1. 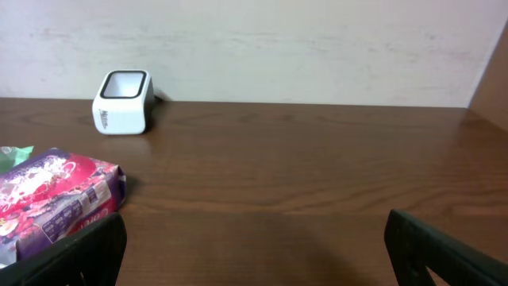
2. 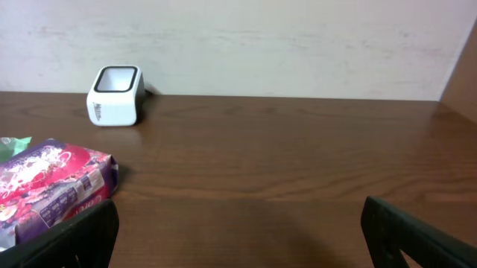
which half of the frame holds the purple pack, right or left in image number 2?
Left.
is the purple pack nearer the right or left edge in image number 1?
Left.
